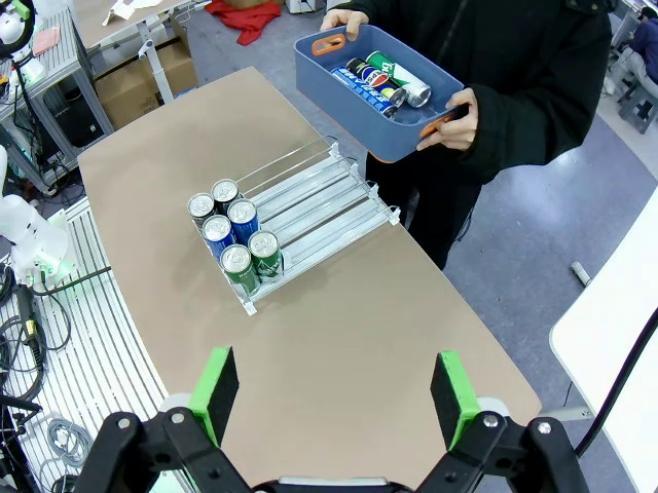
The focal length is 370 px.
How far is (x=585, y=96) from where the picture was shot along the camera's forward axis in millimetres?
512

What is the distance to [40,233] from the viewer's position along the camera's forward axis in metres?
0.764

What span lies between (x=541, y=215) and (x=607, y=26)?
66.34 inches

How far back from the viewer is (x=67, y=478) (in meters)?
0.618

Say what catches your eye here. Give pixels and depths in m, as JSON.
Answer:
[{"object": "rack", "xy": [320, 195], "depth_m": 0.817}]

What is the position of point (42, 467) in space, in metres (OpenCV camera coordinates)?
(-0.735, 0.545, 0.628)

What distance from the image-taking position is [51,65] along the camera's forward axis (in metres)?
1.275

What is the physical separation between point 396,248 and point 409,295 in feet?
0.351

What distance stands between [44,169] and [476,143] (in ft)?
7.334

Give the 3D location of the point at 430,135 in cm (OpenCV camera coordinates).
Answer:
(17.0, -20.2, 57.2)

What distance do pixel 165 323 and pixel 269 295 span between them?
8.83 inches

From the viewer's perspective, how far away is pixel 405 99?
0.613 m

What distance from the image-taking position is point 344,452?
60.2 centimetres

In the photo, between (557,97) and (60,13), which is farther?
(60,13)

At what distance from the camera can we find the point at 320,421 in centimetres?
62.5

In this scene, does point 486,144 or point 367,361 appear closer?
point 486,144

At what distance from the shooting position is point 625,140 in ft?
7.486

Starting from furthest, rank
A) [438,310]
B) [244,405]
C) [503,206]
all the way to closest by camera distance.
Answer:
[503,206]
[438,310]
[244,405]
